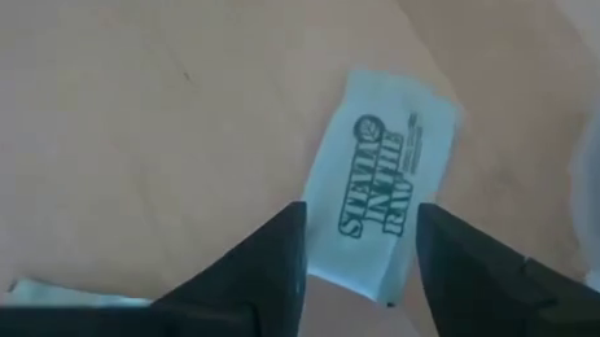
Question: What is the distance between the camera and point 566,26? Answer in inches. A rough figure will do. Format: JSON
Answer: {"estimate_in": 5}

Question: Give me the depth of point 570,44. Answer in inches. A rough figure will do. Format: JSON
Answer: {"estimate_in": 5}

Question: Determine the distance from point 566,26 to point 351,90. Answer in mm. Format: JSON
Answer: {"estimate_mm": 75}

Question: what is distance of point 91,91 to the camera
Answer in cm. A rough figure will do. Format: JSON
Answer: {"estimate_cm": 12}

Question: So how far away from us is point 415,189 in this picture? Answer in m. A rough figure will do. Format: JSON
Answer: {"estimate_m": 0.12}

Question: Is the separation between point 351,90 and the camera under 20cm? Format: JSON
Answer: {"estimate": true}

